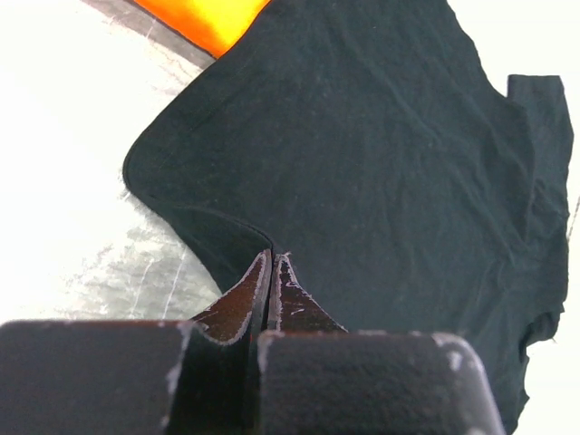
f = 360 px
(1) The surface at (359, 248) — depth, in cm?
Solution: about 36 centimetres
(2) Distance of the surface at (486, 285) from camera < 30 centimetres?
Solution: no
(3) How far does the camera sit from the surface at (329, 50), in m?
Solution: about 0.32 metres
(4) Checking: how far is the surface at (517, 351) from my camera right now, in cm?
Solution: about 54 centimetres
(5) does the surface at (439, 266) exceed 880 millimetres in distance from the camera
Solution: no
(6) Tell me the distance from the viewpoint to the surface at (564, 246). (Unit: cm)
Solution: about 58 centimetres
